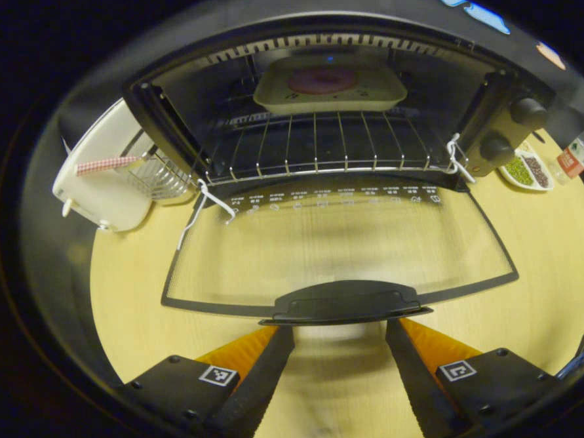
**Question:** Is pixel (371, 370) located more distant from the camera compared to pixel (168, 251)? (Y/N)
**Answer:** N.

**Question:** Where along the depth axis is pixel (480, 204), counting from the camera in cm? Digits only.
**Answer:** 17.4

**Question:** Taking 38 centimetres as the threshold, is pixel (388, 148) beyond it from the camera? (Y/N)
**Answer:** N.

